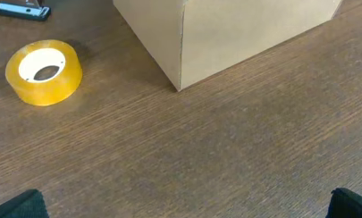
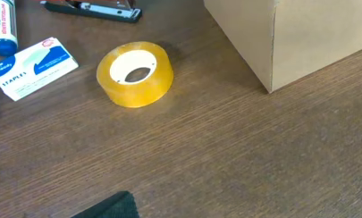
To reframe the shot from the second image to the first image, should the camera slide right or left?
right
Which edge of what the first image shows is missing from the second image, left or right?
right
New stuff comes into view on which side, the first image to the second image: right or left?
left
